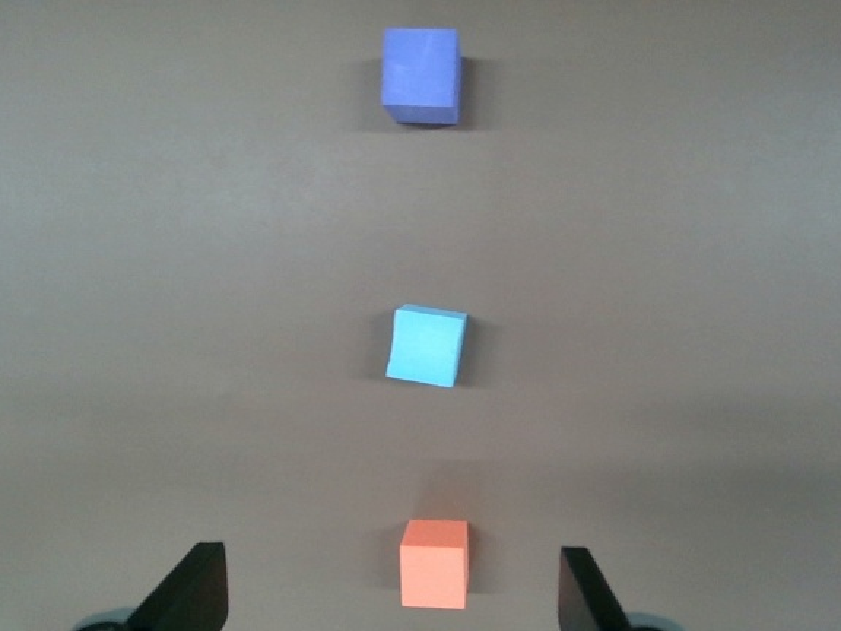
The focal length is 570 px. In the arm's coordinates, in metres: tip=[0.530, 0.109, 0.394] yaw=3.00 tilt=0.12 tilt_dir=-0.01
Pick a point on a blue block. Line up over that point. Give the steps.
Blue block: at (421, 86)
Going straight down, the gripper lands at: (469, 359)
Offset right in the picture ≈ -0.035 m
Offset up in the picture ≈ 0.237 m
Picture right, in the arm's axes = (cos(yaw), sin(yaw)) = (cos(3.00), sin(3.00)) = (-0.990, 0.141)
Picture up, in the arm's axes = (-sin(yaw), cos(yaw)) = (-0.141, -0.990)
Move = offset right · picture right + offset up · picture up = -0.035 · (-0.990, 0.141) + 0.237 · (-0.141, -0.990) = (0.001, -0.240) m
Goal = tip + move = (0.530, 0.109) + (0.001, -0.240) = (0.531, -0.131) m
Length of the move = √(0.001² + (-0.240)²) = 0.240 m
Lined up already (within 0.02 m)? 0.240 ≥ 0.02, so no
